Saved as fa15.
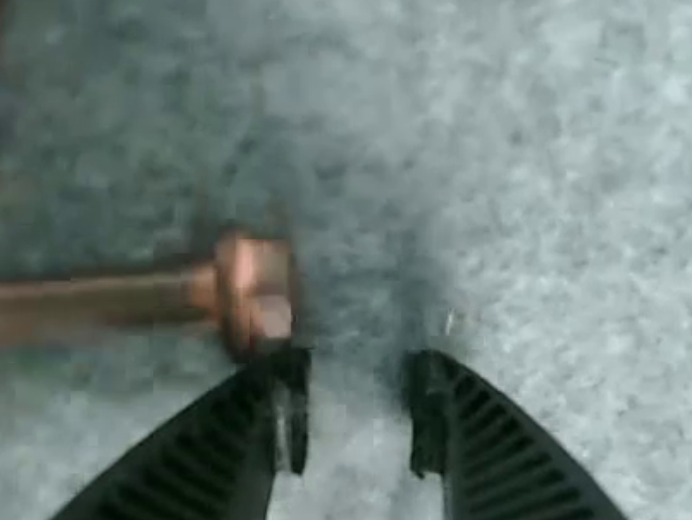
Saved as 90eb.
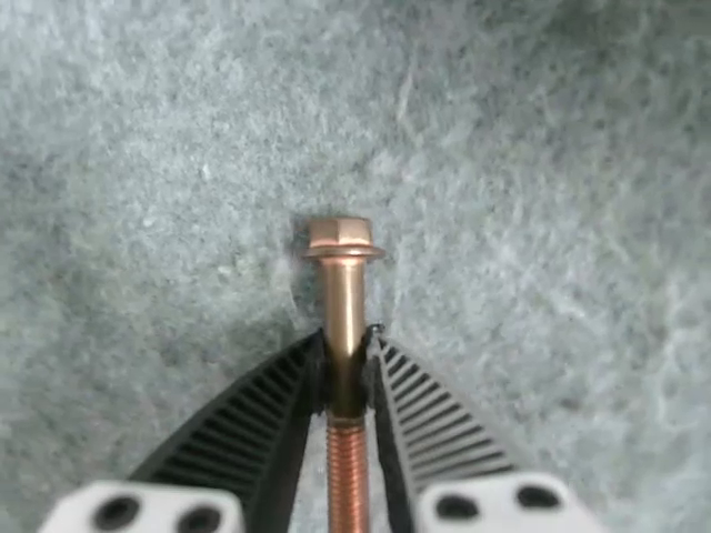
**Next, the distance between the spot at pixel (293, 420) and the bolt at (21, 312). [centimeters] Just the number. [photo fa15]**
4.2

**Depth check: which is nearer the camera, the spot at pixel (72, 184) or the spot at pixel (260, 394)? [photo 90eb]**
spot at pixel (260, 394)

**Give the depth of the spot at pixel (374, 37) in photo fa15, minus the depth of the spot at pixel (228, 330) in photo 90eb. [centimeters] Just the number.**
-2.2

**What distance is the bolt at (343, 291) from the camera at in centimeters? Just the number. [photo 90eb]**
11.7

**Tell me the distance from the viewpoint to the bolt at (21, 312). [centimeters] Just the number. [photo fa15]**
11.3

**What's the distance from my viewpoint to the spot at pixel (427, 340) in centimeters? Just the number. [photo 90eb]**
12.8

